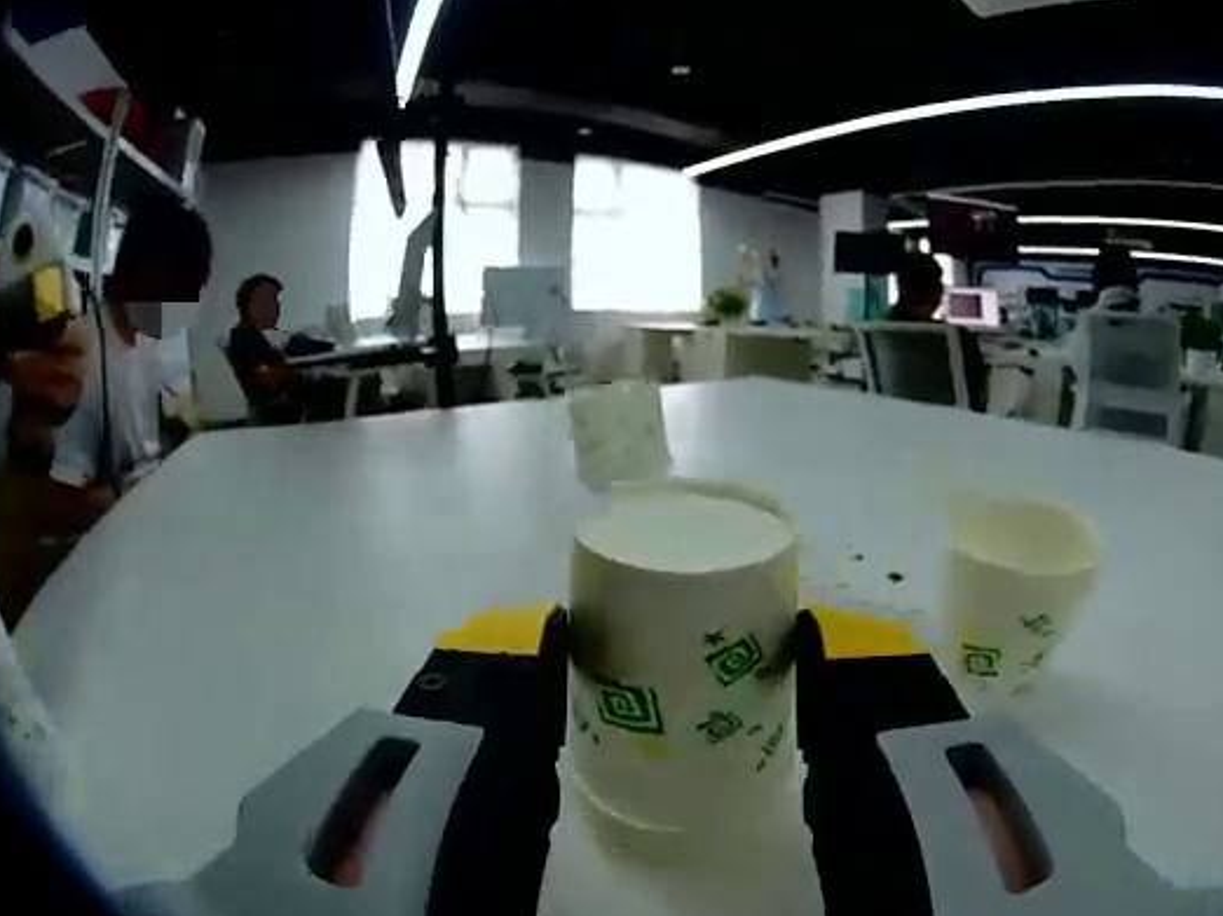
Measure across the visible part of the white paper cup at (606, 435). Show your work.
Real size ~ 8.8 cm
Edges: (572, 440), (663, 427)
Apparent size = sqrt((663 - 572)**2 + (440 - 427)**2) = 92 px
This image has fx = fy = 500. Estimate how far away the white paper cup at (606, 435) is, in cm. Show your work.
Distance from the camera = focal length * real size / apparent size = 500 * 8.8 / 92 = 47.8 cm
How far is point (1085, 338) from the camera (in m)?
1.48
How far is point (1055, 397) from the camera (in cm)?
191.8
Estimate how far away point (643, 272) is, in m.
5.42
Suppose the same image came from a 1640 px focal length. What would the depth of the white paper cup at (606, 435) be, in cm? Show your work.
Distance from the camera = focal length * real size / apparent size = 1640 * 8.8 / 92 = 156.9 cm
